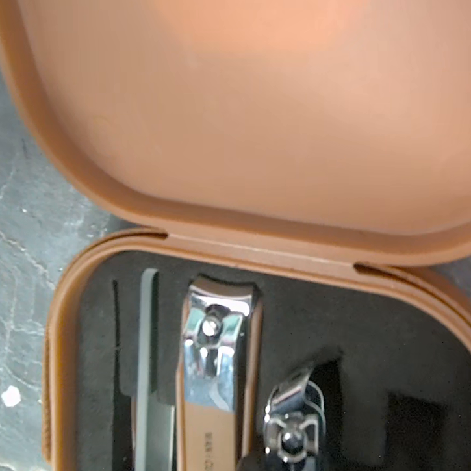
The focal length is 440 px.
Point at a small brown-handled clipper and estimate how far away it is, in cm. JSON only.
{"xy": [223, 306], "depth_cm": 9.6}
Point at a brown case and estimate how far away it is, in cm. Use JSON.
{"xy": [309, 60], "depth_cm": 8.4}
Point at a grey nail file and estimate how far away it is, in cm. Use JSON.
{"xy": [153, 414], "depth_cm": 10.9}
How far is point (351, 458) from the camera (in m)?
0.09
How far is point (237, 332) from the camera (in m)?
0.10
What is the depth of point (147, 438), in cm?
11.0
